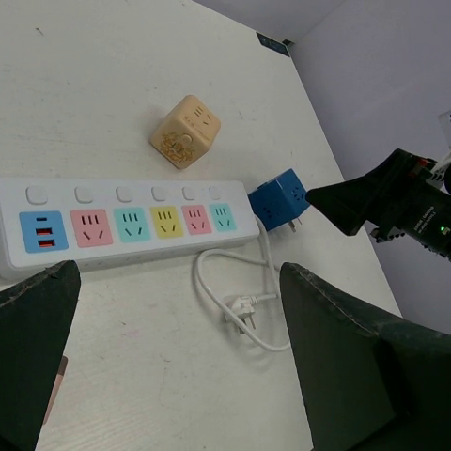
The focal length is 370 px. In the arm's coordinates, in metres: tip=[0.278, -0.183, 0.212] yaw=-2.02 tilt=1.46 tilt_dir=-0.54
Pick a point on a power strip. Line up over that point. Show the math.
Power strip: at (42, 223)
Going straight down, the gripper lands at: (25, 352)
Offset right in the image: about -0.019 m, after correcting for the viewing angle (in raw pixels, the point is right of the landing spot)
Offset up in the image: about 0.092 m
Image right, in the arm's axes = (cos(yaw), sin(yaw)) = (cos(-2.02), sin(-2.02)) = (-0.434, -0.901)
Image up, in the arm's axes = (-sin(yaw), cos(yaw)) = (0.901, -0.434)
Move = offset right * image right + offset up * image up = -0.019 * (-0.434, -0.901) + 0.092 * (0.901, -0.434) = (0.091, -0.023) m
New position = tip + move = (0.278, -0.183) + (0.091, -0.023) = (0.369, -0.206) m
Distance to move = sqrt(0.091^2 + (-0.023)^2) = 0.094 m
Lined up to begin with (within 0.02 m)? 0.094 >= 0.02, so no
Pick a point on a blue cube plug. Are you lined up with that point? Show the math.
Blue cube plug: at (278, 202)
Going straight down, the gripper lands at: (25, 352)
Offset right in the image: about 0.260 m
Offset up in the image: about 0.221 m
Image right, in the arm's axes = (cos(yaw), sin(yaw)) = (cos(-2.02), sin(-2.02)) = (-0.434, -0.901)
Image up, in the arm's axes = (-sin(yaw), cos(yaw)) = (0.901, -0.434)
Move = offset right * image right + offset up * image up = 0.260 * (-0.434, -0.901) + 0.221 * (0.901, -0.434) = (0.086, -0.330) m
New position = tip + move = (0.278, -0.183) + (0.086, -0.330) = (0.364, -0.513) m
Distance to move = sqrt(0.086^2 + (-0.330)^2) = 0.341 m
Lined up (within 0.02 m)? 0.341 >= 0.02, so no
